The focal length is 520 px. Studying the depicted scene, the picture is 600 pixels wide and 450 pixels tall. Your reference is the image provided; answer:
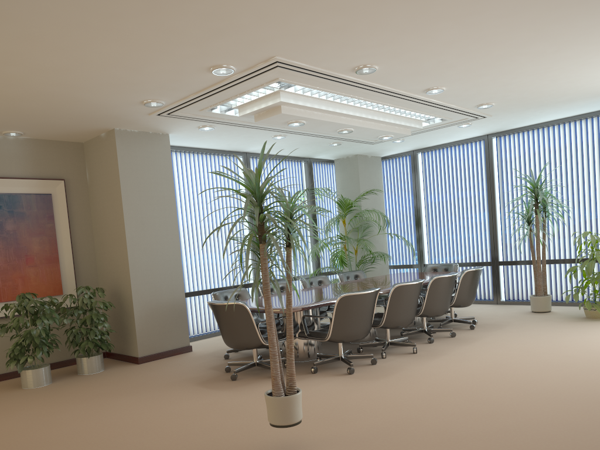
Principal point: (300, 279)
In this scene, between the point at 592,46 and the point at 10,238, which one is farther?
the point at 10,238

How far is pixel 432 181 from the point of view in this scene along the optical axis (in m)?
10.1

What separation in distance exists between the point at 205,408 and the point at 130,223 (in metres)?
3.12

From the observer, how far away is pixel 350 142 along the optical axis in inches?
343

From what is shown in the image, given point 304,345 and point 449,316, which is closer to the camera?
point 304,345

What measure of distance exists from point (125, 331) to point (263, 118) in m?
3.34

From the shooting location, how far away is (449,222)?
9.96m

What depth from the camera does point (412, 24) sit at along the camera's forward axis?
409cm

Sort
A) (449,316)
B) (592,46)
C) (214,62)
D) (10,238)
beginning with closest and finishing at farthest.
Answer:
(214,62) → (592,46) → (10,238) → (449,316)

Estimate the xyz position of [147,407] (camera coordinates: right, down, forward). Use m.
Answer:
(-1.41, 1.18, 4.78)

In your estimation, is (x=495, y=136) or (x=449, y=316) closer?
(x=449, y=316)

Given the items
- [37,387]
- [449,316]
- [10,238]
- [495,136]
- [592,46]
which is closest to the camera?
[592,46]

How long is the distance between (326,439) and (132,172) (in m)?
4.62

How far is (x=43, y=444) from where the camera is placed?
4.03 metres

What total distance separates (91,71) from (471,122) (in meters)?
5.73

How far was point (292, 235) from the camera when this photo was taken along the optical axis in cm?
346

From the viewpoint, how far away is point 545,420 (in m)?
3.66

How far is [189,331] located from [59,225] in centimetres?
251

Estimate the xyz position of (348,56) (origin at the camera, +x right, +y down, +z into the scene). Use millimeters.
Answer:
(443, -2025, 4683)

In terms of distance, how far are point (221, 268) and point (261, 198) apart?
5.54 meters

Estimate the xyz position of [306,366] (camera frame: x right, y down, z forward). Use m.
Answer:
(0.07, 0.98, 5.87)

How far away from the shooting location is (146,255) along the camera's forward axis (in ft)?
22.5

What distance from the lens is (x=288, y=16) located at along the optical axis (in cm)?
376
